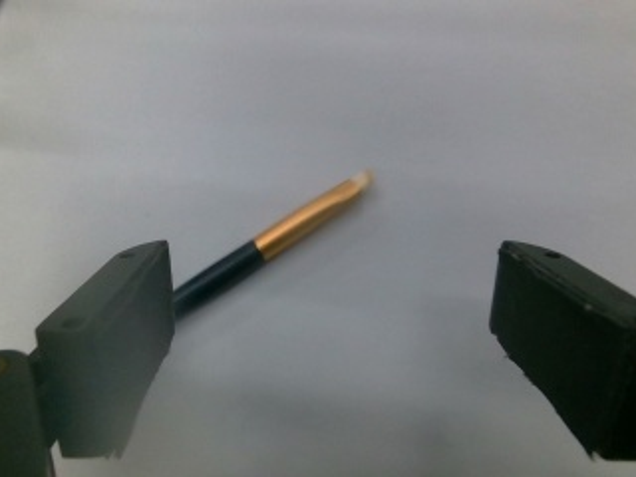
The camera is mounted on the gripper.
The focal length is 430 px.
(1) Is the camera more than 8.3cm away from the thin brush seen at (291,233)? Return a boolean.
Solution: true
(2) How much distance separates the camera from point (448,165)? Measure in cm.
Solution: Approximately 14cm.
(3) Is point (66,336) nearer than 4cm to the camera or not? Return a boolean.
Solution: false
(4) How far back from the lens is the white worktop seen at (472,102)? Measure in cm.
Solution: I'd estimate 14cm.
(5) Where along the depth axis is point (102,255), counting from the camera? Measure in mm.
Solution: It's 129mm away.
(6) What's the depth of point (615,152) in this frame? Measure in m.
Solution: 0.14m from the camera.
